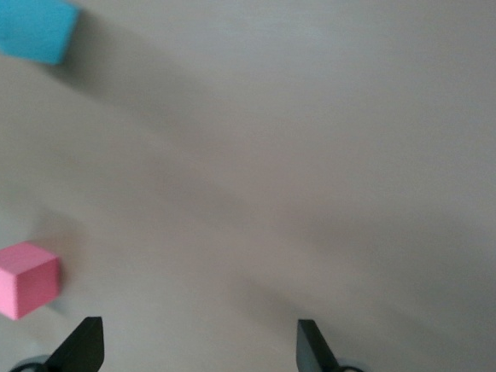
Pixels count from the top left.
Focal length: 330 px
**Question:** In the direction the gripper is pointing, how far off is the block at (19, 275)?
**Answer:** 18.6 cm

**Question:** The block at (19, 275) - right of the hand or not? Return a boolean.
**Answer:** false

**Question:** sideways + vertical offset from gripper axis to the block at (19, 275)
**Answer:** left 20.8 cm; down 3.6 cm

